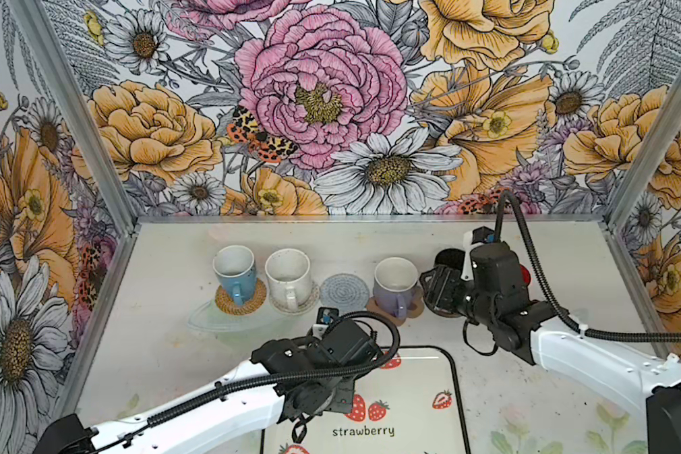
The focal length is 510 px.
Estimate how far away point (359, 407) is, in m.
0.93
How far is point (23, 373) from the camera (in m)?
0.88
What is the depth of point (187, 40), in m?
0.95
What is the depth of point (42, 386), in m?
0.94
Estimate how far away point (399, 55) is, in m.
0.98
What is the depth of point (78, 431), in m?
0.44
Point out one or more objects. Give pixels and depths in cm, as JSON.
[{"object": "woven rattan round coaster", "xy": [251, 306], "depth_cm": 107.7}, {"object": "white mug purple handle", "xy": [395, 278], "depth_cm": 108.5}, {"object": "blue mug white inside", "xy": [234, 266], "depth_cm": 105.9}]
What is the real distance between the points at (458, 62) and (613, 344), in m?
0.64
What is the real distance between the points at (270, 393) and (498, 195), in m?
0.90
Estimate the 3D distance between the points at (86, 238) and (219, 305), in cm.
32.8
